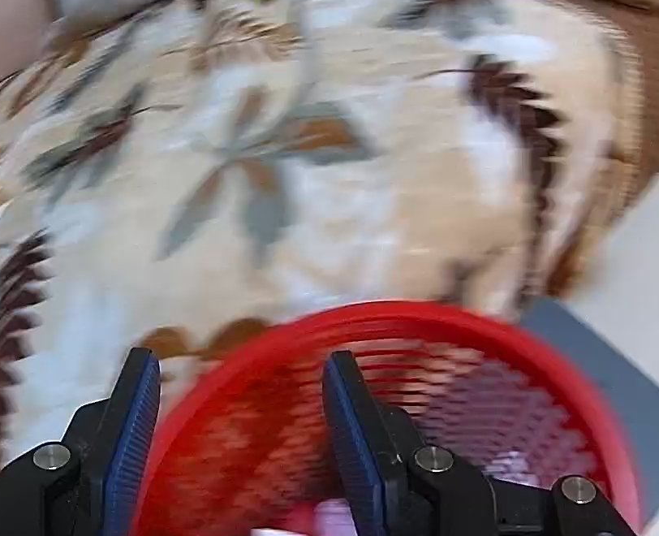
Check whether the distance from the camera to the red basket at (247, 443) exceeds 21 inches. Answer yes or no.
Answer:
No.
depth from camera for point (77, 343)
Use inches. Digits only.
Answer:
10.0
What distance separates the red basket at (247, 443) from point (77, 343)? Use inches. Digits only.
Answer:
4.5
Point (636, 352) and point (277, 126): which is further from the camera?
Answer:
point (636, 352)
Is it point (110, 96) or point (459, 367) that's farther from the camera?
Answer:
point (110, 96)
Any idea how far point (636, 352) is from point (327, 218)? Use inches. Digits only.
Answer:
19.2
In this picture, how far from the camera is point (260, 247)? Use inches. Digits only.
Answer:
10.8
